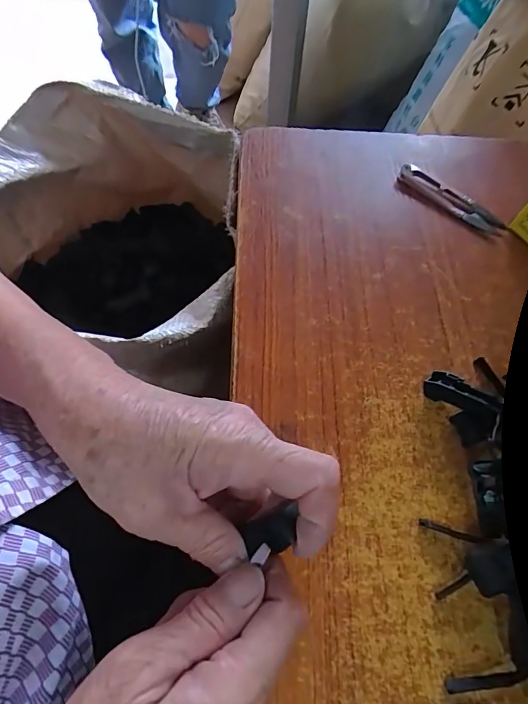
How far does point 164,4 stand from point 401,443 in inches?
35.53

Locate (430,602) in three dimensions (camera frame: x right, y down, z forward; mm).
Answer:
(92, 139, 227)

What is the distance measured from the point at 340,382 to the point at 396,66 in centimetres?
97.6

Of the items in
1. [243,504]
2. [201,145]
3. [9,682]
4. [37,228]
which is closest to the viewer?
[243,504]

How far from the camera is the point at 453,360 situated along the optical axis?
0.295m

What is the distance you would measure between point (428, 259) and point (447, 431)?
14.6 cm

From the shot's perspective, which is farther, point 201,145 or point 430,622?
point 201,145

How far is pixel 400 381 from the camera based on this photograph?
0.941ft

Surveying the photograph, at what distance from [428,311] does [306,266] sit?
0.326ft

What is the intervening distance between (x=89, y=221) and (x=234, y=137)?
0.256 meters

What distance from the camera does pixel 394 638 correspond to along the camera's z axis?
0.219m

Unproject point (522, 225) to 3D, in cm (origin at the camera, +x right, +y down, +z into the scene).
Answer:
(21.5, -10.5, 34.1)

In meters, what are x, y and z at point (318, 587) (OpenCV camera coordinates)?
(0.030, 0.131, 0.228)

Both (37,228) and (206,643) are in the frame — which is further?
(37,228)

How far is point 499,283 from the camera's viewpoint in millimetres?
328

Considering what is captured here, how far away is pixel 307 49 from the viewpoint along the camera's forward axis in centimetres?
98.5

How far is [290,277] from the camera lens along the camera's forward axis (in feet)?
1.055

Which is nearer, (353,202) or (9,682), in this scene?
(9,682)

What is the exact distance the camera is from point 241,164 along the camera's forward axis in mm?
371

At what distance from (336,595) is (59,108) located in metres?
0.541

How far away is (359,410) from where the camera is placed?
0.904 ft

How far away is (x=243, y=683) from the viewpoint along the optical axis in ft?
0.478

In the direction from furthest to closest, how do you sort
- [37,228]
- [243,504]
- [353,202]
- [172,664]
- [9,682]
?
[37,228]
[353,202]
[9,682]
[243,504]
[172,664]
